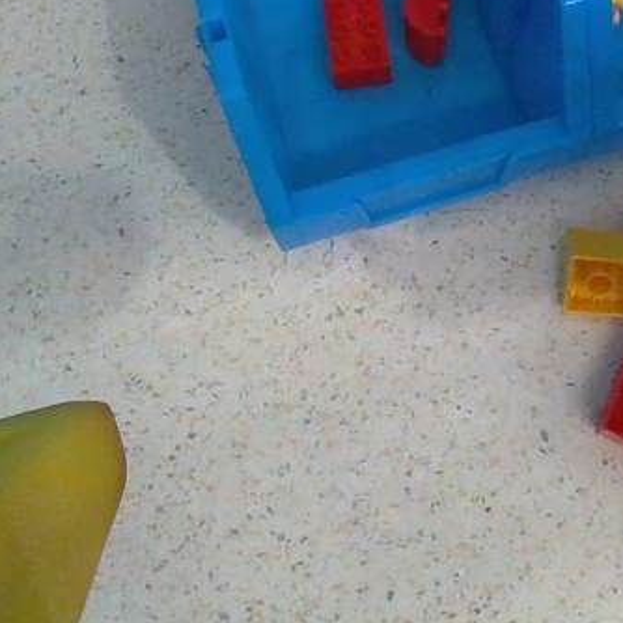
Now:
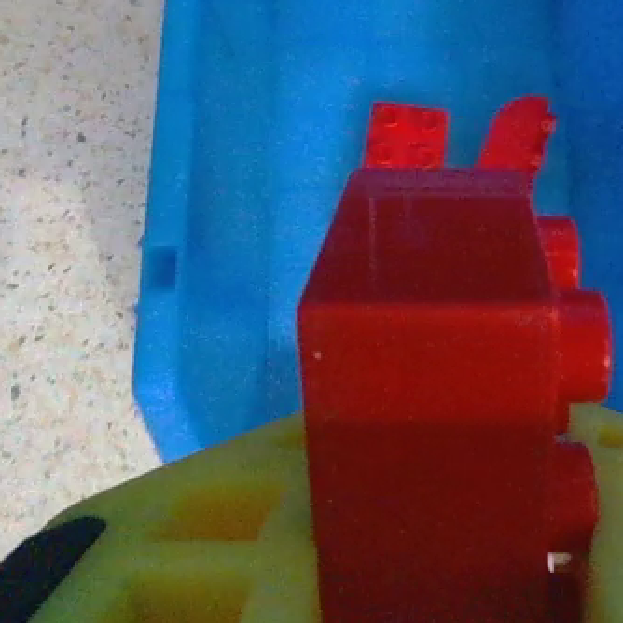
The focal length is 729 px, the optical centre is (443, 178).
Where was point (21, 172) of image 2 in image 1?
[82, 92]
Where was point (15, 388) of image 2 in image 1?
[121, 229]
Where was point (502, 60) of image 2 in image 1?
out of view
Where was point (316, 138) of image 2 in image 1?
[290, 18]
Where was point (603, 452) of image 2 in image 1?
on the gripper
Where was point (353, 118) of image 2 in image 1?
out of view
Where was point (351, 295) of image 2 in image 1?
on the gripper
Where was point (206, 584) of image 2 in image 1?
on the gripper
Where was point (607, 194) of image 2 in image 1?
out of view
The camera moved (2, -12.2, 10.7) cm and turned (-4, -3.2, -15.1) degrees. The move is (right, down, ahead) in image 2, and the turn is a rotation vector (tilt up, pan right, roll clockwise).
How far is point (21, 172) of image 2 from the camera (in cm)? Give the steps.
Match in image 1: (82, 92)
Lens distortion: small
With the camera's turn undone = (82, 92) rotated by (4, 3.2, 15.1) degrees = (167, -42)
Disparity in y = -42 - 172 = -214 px
Pixels from centre = -42 - 178 = -220 px
Depth = (focal length · move down - pixels from centre · move ahead) / disparity = (729 · (-12.2) - (-220) · 10.7) / (-214) = (-8893.8 - (-2354)) / (-214) = -6539.8 / (-214) = 30.6 cm
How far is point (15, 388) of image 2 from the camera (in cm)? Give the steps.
Match in image 1: (121, 229)
Lens distortion: small
With the camera's turn undone = (121, 229) rotated by (4, 3.2, 15.1) degrees = (172, 100)
Disparity in y = 100 - 388 = -288 px
Pixels from centre = 100 - 178 = -78 px
Depth = (focal length · move down - pixels from centre · move ahead) / disparity = (729 · (-12.2) - (-78) · 10.7) / (-288) = (-8893.8 - (-834.6)) / (-288) = -8059.2 / (-288) = 28.0 cm
